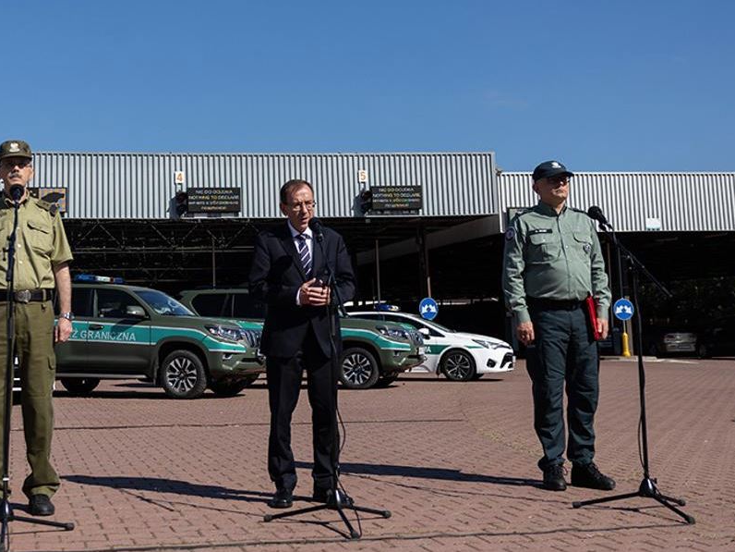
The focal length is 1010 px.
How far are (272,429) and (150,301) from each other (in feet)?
33.8

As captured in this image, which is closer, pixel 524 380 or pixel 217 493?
pixel 217 493

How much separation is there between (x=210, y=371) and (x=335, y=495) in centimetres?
1028

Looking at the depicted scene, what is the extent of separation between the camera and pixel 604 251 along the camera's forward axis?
4322 centimetres

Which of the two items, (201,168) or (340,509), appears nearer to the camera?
(340,509)

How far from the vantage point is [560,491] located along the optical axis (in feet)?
20.8

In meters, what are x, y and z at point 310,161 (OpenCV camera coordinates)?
(-1.97, -3.98, 35.05)

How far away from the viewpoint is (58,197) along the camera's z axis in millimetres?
5832

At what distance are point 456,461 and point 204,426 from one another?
13.3 ft

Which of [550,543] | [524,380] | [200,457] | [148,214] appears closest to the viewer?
[550,543]

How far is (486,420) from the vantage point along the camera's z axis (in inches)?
467

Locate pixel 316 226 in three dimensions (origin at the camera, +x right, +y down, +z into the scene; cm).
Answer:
(-29, -28, 568)

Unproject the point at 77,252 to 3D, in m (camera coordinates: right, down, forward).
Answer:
(-12.04, -0.96, 41.54)

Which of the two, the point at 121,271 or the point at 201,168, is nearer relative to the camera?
the point at 201,168

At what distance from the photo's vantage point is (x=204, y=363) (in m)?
15.5

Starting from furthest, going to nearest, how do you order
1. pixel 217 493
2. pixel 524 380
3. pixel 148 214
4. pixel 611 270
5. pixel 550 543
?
pixel 611 270, pixel 148 214, pixel 524 380, pixel 217 493, pixel 550 543

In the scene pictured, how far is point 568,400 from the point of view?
662 cm

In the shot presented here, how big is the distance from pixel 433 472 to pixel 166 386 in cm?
900

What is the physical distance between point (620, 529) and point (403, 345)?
42.8 ft

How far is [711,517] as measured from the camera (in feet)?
18.1

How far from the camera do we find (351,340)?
18.0m

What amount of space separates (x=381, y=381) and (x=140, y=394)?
4.80 metres

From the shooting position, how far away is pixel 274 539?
488 centimetres
